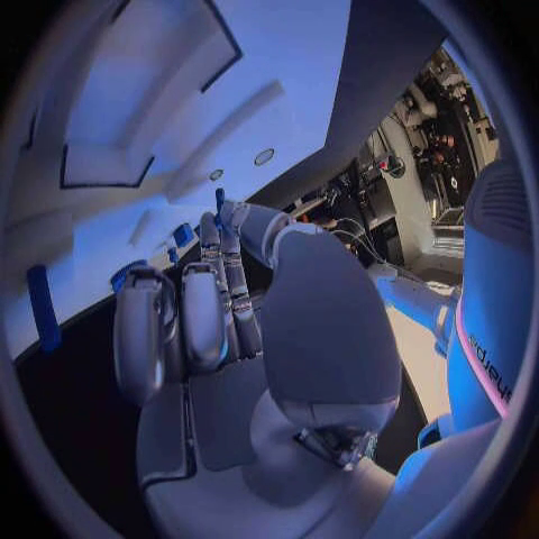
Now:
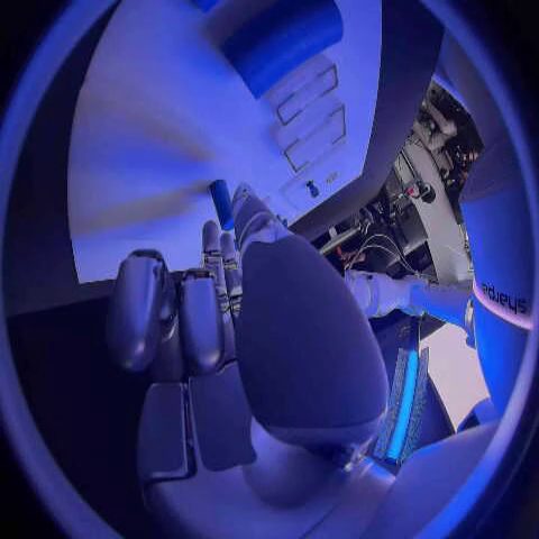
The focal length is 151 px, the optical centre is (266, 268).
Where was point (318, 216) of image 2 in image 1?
[264, 199]
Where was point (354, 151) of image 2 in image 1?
[306, 110]
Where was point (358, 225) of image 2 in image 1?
[325, 194]
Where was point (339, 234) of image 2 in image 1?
[305, 203]
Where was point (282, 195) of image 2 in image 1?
[175, 203]
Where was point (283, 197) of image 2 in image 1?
[179, 203]
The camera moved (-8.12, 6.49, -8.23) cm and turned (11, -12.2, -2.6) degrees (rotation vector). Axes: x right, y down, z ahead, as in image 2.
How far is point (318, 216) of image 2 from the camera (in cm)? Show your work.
Match in image 1: (264, 199)
Lens distortion: too large to triangulate
Depth ≈ 42.1 cm
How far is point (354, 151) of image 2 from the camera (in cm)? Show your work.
Match in image 1: (306, 110)
Lens distortion: too large to triangulate
Depth ≈ 19.5 cm
